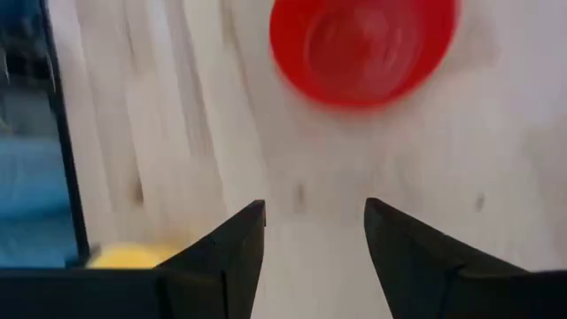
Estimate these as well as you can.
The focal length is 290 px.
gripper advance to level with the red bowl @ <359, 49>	15 centimeters
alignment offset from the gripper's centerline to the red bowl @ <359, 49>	5 centimeters to the right, 6 centimeters up
